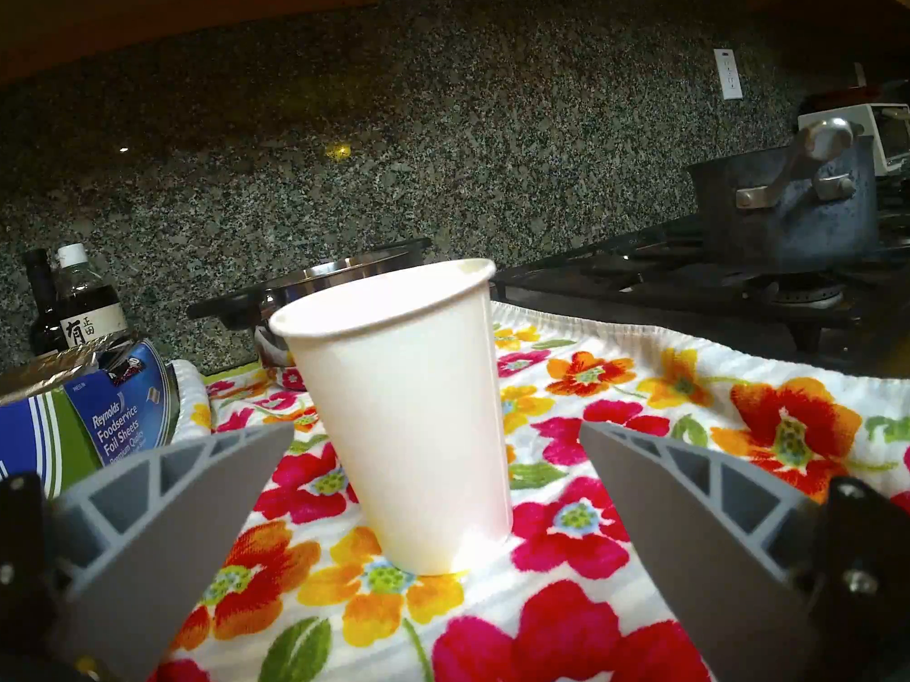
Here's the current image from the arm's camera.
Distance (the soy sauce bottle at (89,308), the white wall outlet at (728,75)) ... 48.0in
